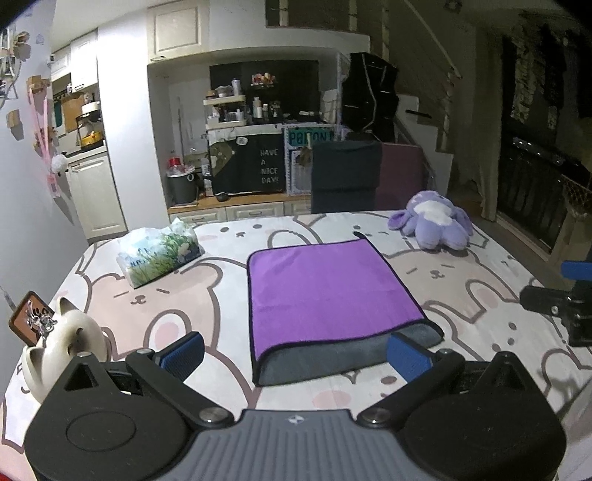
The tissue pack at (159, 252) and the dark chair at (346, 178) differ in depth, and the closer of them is the tissue pack.
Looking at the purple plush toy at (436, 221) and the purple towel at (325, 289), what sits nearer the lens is the purple towel.
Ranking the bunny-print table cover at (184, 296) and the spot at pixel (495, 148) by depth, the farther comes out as the spot at pixel (495, 148).
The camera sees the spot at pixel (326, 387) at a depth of 34.6 cm.
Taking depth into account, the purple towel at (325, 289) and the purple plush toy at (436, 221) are 34.3 cm apart.
